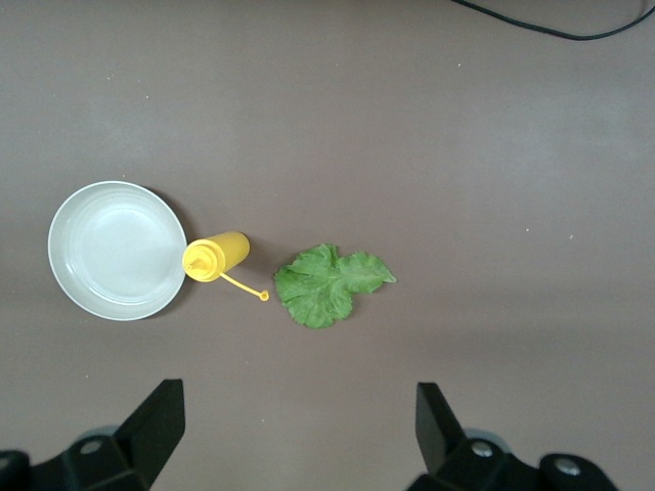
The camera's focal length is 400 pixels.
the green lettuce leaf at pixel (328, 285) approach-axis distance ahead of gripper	39.7 cm.
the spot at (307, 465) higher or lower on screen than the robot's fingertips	Lower.
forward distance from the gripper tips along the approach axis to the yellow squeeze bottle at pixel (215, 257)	26.4 cm.
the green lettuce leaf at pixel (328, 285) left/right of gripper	Right.
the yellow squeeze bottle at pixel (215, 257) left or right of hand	Left.
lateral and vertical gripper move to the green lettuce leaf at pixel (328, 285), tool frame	Right 1.2 cm and down 4.1 cm.
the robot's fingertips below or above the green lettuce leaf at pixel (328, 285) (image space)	Below.
